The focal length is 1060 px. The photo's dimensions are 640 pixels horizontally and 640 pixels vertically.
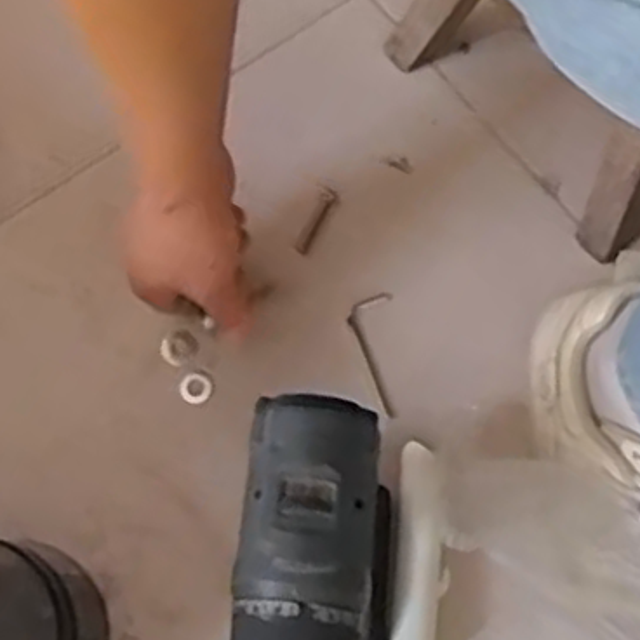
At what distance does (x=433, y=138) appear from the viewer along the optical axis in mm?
702

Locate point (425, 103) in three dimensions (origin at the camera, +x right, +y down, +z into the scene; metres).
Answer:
(0.072, -0.148, 0.712)

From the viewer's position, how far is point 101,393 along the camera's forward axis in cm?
65.1

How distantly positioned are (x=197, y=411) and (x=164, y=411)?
0.020 metres

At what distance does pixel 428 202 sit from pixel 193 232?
208 mm

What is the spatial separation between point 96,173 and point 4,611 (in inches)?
11.36

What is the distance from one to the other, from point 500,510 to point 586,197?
0.716 ft

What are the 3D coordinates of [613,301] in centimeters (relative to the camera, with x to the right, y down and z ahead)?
(15.1, -1.0, 54.3)

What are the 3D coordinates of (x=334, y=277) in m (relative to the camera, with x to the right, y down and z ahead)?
(0.009, -0.027, 0.665)

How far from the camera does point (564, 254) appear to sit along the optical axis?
2.174ft

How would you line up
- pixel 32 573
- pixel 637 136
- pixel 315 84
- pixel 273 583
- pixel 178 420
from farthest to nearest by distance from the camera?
pixel 315 84 → pixel 178 420 → pixel 637 136 → pixel 32 573 → pixel 273 583

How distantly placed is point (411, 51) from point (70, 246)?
0.834 ft

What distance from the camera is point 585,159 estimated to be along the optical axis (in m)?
0.677

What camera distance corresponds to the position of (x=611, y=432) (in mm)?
530

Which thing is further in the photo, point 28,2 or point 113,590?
point 28,2

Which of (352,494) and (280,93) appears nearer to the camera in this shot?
(352,494)

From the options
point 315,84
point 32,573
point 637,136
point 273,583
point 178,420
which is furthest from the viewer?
point 315,84

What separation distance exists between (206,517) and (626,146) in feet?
1.056

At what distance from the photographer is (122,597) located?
0.603 m

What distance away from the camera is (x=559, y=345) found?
567 millimetres

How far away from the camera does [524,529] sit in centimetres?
54.9

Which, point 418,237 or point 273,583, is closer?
point 273,583

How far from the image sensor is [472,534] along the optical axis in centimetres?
55.3
